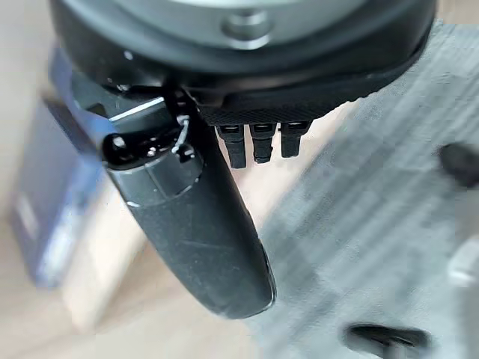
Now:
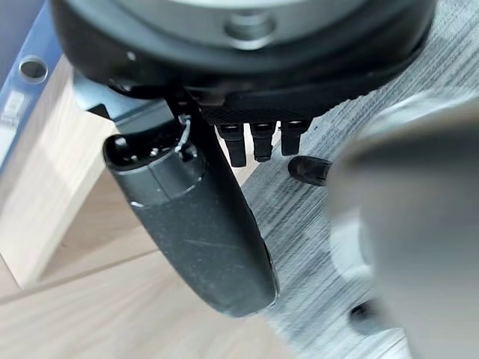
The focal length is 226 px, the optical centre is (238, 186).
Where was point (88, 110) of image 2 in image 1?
on the gripper
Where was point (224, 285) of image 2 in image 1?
moved
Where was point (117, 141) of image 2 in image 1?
on the gripper
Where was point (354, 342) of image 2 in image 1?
out of view
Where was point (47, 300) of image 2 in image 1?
out of view
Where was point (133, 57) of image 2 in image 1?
on the gripper
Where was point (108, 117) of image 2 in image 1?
on the gripper
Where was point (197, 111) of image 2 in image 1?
on the gripper
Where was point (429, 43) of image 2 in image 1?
[439, 87]
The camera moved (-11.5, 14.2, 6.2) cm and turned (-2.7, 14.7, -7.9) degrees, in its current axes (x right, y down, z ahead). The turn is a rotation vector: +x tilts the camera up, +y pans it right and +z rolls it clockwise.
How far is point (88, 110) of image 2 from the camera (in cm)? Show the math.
In image 1: it moves with the camera, so can't triangulate
Depth by eye ≈ 5.8 cm
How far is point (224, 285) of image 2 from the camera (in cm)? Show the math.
In image 1: it moved, so can't triangulate
Depth by eye ≈ 8.6 cm
